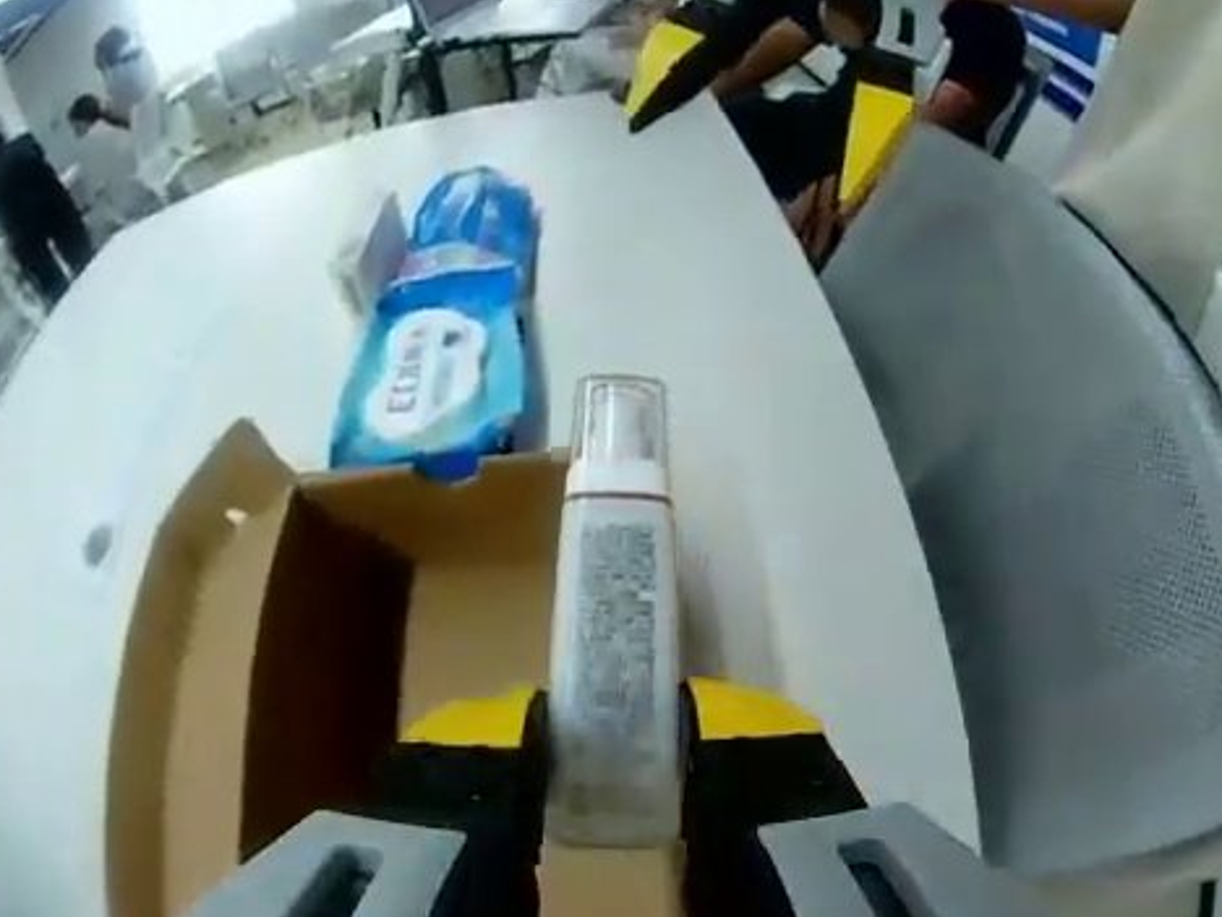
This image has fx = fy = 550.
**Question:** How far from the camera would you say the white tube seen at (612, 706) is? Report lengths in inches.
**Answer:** It's roughly 4.0 inches from the lens.

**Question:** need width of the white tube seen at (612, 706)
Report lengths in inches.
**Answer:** The white tube seen at (612, 706): about 1.1 inches.

